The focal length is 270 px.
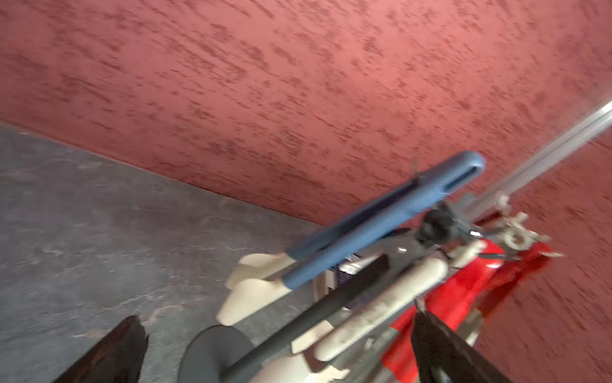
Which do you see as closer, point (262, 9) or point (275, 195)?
point (262, 9)

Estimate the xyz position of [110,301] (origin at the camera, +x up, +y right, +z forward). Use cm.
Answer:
(-15.1, -28.7, 38.7)

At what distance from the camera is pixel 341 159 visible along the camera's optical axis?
2.206ft

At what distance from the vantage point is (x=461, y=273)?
0.693 feet

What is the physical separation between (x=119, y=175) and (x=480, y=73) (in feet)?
2.45

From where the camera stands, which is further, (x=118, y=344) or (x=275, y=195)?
(x=275, y=195)

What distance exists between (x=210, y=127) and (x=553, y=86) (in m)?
0.75

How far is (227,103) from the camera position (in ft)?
1.66

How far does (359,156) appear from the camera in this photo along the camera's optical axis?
2.215ft

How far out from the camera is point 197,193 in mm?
607

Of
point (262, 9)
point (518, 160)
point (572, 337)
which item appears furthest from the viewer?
point (518, 160)

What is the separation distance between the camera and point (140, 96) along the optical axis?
46.3 centimetres

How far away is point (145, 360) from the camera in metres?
0.38

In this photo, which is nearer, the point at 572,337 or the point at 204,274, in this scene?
the point at 204,274

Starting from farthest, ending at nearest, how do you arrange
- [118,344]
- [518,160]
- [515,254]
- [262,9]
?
[518,160] > [262,9] > [515,254] > [118,344]

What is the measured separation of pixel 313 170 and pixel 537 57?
49.9 cm

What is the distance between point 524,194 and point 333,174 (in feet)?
1.85

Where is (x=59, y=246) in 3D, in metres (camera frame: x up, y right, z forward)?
(-0.077, -0.368, 0.381)

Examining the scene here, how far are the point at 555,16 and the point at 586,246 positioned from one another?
0.51 m

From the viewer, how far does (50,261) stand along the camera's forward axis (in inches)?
14.32

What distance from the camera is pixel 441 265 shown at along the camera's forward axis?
0.20m

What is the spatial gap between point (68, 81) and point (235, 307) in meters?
0.46

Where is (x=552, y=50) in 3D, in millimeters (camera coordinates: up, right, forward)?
(264, 485, 578)
